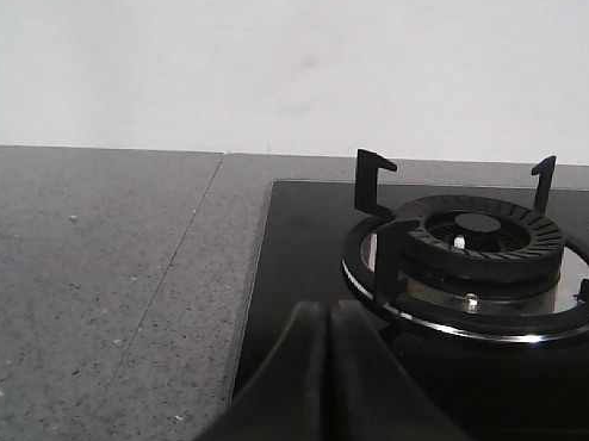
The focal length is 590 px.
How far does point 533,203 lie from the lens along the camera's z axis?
52.1 centimetres

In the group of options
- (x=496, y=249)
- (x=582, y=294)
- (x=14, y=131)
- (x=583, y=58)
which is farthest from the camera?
(x=14, y=131)

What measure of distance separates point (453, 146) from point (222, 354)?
41.2 cm

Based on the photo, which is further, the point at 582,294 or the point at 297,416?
the point at 582,294

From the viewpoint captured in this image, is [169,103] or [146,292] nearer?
[146,292]

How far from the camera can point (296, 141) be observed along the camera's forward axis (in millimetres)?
649

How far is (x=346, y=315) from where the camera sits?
0.11 meters

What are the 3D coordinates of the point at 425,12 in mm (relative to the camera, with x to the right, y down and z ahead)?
(133, -211, 590)

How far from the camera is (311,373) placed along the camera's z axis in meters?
0.09

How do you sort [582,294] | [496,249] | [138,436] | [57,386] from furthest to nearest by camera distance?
[496,249]
[582,294]
[57,386]
[138,436]

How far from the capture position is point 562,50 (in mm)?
596

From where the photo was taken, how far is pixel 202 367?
12.23 inches

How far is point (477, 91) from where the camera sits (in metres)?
0.62

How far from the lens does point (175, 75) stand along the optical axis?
2.070 ft

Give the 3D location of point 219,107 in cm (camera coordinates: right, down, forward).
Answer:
(-7.8, -12.1, 64.1)

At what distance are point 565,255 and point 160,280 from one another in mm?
272

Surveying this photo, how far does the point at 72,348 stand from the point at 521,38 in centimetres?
50.7

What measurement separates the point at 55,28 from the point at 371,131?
34.1 cm

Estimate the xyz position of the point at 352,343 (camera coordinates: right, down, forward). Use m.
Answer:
(0.010, 0.020, 0.098)

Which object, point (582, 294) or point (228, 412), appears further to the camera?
point (582, 294)

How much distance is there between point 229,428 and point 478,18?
0.60 m

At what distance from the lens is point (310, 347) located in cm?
9.7

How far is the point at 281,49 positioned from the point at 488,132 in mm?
238
